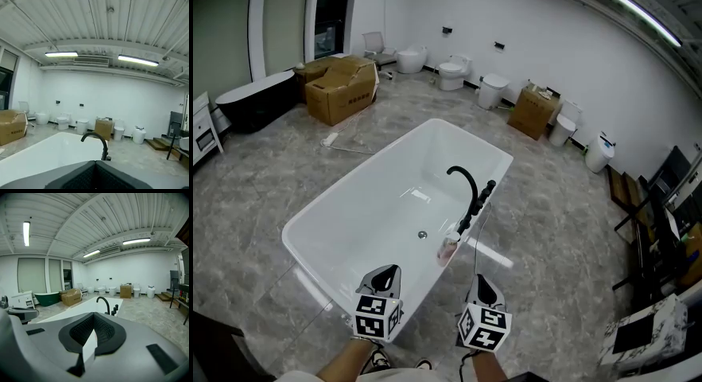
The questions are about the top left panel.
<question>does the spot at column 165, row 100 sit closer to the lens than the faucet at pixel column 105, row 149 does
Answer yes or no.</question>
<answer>No.</answer>
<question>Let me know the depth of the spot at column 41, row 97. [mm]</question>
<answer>4256</answer>
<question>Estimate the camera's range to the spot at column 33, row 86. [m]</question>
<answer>3.836</answer>
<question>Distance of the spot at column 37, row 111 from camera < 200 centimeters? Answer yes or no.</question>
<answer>No.</answer>
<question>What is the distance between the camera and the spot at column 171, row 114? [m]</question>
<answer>3.177</answer>
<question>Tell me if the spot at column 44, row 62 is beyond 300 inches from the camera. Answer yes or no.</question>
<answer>No.</answer>
